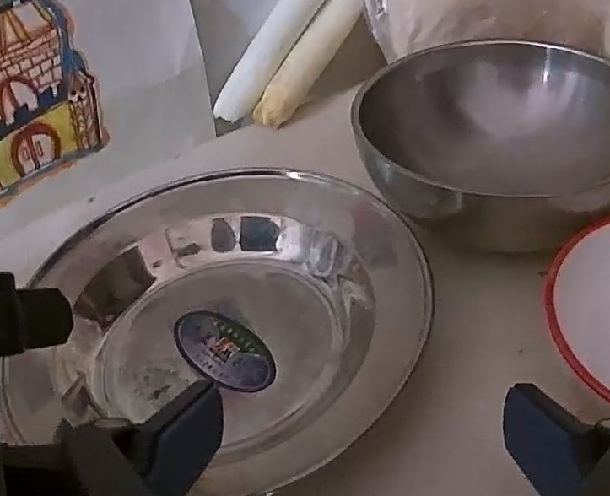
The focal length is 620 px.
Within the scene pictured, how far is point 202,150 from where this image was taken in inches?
13.21

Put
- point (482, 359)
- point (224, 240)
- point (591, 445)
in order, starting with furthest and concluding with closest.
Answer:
1. point (224, 240)
2. point (482, 359)
3. point (591, 445)

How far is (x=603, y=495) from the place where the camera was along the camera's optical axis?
0.221 feet

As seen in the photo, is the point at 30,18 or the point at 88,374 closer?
the point at 88,374

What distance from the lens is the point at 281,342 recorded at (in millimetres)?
213

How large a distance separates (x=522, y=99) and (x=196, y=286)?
0.160m

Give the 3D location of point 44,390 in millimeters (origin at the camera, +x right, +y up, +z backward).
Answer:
(-82, -44, -180)

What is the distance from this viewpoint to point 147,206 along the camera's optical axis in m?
0.225

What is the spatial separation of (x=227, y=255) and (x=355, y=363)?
6.7cm

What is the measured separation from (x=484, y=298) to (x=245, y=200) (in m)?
0.096

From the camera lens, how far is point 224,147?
333mm

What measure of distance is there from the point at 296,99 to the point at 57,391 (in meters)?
0.209

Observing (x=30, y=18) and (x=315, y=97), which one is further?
(x=315, y=97)

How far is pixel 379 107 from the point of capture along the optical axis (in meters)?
0.257

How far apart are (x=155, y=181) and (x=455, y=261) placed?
0.164m

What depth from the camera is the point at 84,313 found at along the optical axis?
0.207 meters

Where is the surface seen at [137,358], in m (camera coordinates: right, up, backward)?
(-0.057, -0.037, -0.204)

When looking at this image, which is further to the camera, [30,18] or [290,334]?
[30,18]

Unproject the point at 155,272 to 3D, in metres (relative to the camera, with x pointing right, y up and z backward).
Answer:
(-0.054, -0.009, -0.223)

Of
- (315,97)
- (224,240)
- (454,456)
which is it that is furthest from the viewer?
(315,97)

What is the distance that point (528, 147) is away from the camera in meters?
0.252

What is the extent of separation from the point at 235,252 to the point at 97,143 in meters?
0.136

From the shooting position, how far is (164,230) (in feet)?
0.740
